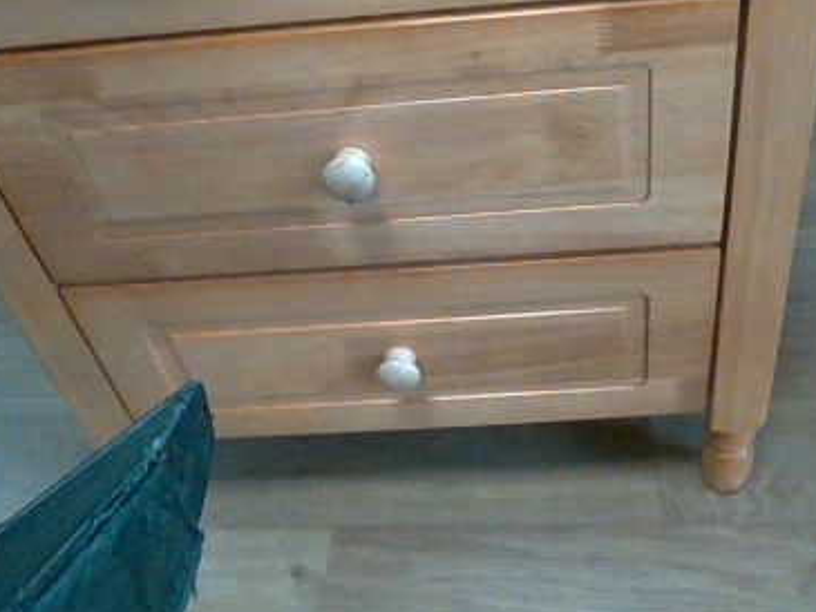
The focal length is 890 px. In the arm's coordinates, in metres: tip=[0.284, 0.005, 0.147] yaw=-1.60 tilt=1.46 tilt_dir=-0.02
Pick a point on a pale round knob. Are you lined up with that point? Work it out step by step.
Pale round knob: at (349, 182)
Where the gripper would land if lowered straight down: below the image
Error right in the image ~ -0.094 m
Error up in the image ~ 0.279 m
Image right, in the arm's axes = (cos(yaw), sin(yaw)) = (cos(-1.60), sin(-1.60)) = (-0.029, -1.000)
Image up, in the arm's axes = (-sin(yaw), cos(yaw)) = (1.000, -0.029)
Move = error right * image right + error up * image up = -0.094 * (-0.029, -1.000) + 0.279 * (1.000, -0.029) = (0.282, 0.086) m
New position = tip + move = (0.284, 0.005) + (0.282, 0.086) = (0.566, 0.091) m
Length of the move = sqrt(0.282**2 + 0.086**2) = 0.295 m
Lined up (within 0.02 m)? 0.295 >= 0.02, so no
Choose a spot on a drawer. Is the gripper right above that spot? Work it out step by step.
Drawer: at (573, 338)
Where the gripper would land if lowered straight down: below the image
Error right in the image ~ 0.004 m
Error up in the image ~ 0.307 m
Image right, in the arm's axes = (cos(yaw), sin(yaw)) = (cos(-1.60), sin(-1.60)) = (-0.029, -1.000)
Image up, in the arm's axes = (-sin(yaw), cos(yaw)) = (1.000, -0.029)
Move = error right * image right + error up * image up = 0.004 * (-0.029, -1.000) + 0.307 * (1.000, -0.029) = (0.307, -0.013) m
New position = tip + move = (0.284, 0.005) + (0.307, -0.013) = (0.591, -0.008) m
Length of the move = sqrt(0.307**2 + (-0.013)**2) = 0.307 m
Lined up (within 0.02 m)? 0.307 >= 0.02, so no
